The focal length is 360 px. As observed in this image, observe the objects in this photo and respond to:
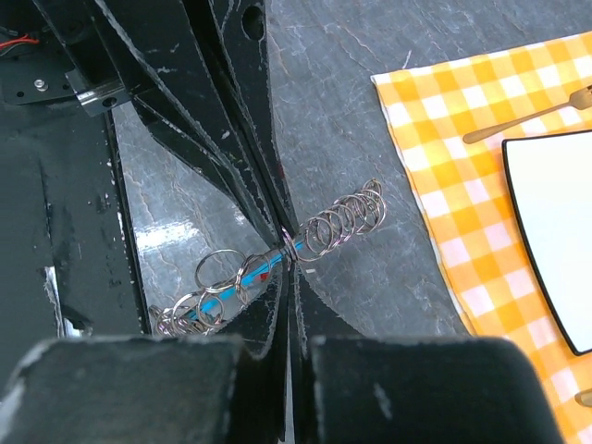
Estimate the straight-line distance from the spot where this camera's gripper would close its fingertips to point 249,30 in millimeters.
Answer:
89

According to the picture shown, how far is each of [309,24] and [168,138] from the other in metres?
0.320

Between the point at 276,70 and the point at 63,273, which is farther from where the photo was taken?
the point at 276,70

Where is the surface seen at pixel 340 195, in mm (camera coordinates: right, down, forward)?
(46, -27, 358)

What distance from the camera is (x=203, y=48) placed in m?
0.108

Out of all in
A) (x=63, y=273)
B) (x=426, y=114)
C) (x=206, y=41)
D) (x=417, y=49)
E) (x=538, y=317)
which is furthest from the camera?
(x=417, y=49)

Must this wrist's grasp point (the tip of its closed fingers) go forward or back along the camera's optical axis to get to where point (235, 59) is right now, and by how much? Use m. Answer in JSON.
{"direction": "back", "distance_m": 0.041}

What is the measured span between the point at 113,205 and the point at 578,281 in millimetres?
449

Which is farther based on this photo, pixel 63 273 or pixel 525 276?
pixel 525 276

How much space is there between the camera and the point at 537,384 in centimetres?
3.2

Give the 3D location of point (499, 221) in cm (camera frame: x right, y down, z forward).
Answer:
(20.8, -0.1, 36.5)

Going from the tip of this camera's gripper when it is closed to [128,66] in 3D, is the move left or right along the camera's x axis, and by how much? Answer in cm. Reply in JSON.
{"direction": "left", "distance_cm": 5.5}

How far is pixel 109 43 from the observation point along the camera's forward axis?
0.112 metres

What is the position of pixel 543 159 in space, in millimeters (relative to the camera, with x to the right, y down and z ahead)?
(260, -66, 373)

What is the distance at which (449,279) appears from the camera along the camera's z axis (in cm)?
34.5

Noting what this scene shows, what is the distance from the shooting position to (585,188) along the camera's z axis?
1.227 ft

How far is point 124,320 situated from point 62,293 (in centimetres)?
5.7

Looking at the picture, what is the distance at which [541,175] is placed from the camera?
0.369 m

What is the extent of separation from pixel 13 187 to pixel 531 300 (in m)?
0.495

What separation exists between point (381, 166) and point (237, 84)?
28.1cm

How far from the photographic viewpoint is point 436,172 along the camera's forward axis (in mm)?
370

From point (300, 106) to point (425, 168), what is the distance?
145mm

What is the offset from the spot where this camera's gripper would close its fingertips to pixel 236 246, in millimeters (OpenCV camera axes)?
(-52, 1, 186)

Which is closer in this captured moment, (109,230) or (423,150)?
(109,230)

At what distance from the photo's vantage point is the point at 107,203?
0.330 m

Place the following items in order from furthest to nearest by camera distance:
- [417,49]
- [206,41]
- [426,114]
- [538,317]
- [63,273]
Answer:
[417,49] > [426,114] > [538,317] > [63,273] > [206,41]

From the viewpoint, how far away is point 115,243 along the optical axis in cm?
32.2
